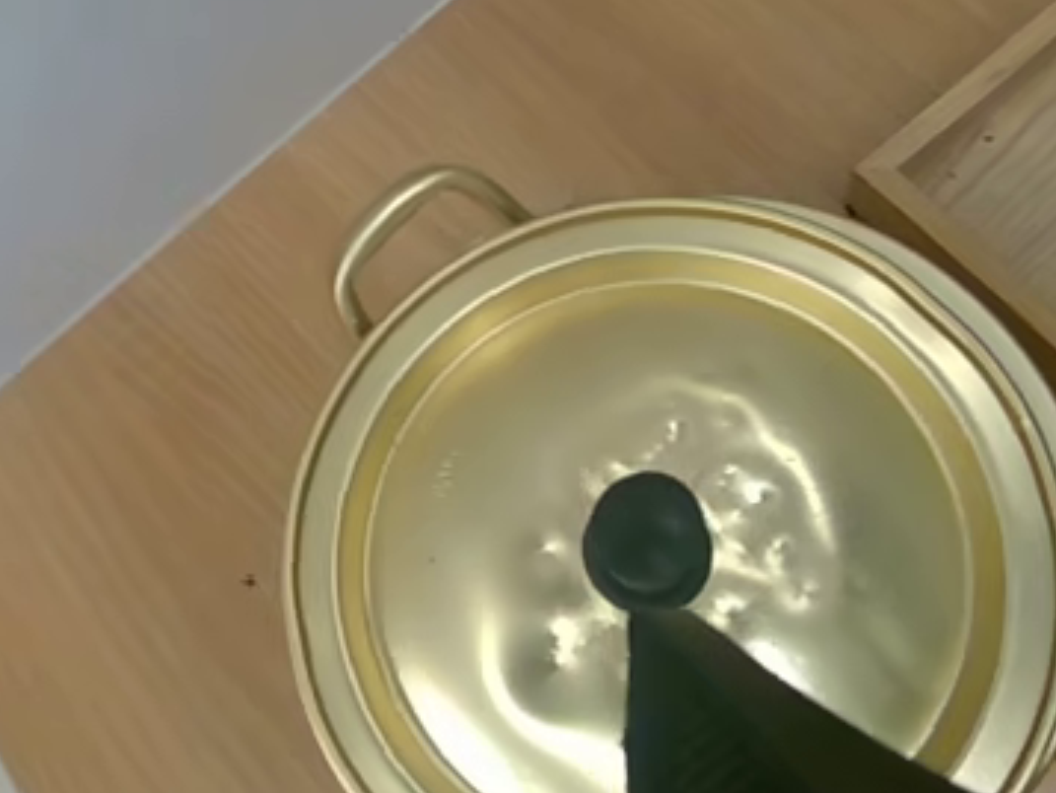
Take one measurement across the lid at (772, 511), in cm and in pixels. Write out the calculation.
True size: about 18.0 cm
Opposite edges: (320, 738), (1042, 377)
Apparent size = sqrt((1042 - 320)^2 + (738 - 377)^2) = 807 px
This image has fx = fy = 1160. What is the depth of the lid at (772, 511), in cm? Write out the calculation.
Depth = focal length * true size / apparent size = 1160 * 18.0 / 807 = 25.9 cm
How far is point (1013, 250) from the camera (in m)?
0.32
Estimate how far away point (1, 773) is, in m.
0.36
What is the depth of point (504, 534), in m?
0.27
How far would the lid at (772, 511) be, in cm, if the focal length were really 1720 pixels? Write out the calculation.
Depth = focal length * true size / apparent size = 1720 * 18.0 / 807 = 38.4 cm
